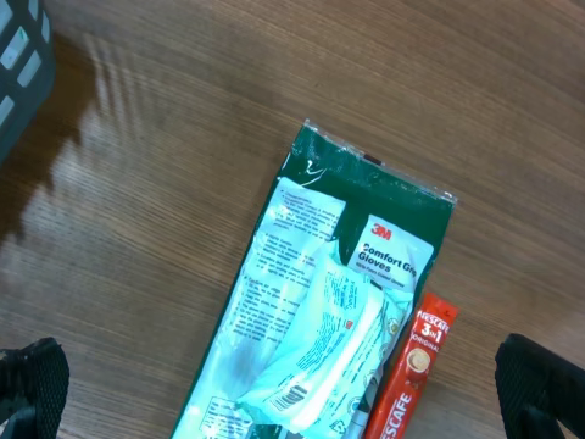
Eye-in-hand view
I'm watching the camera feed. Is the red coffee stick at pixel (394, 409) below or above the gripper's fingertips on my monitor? The red coffee stick at pixel (394, 409) appears below the gripper's fingertips in the photo.
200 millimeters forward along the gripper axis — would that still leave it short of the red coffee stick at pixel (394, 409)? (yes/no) No
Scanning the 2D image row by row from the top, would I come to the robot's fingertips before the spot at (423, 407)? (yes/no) Yes.
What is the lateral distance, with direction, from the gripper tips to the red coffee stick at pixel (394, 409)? It comes to 7.5 centimeters to the right.
